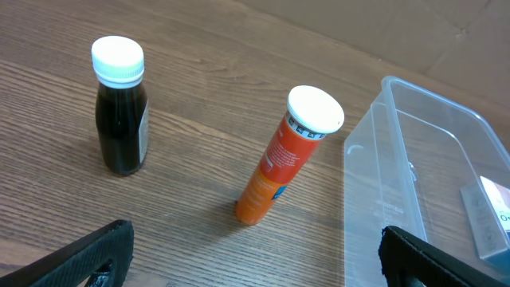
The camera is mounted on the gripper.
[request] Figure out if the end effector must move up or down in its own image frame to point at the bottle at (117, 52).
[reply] up
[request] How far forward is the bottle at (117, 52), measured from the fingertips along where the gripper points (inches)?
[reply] 3.8 inches
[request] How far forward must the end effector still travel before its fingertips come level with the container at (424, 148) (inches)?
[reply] 9.7 inches
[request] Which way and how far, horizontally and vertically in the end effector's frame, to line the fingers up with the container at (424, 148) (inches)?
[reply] 9.2 inches to the right, 3.5 inches down
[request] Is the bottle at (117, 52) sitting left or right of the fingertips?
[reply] left
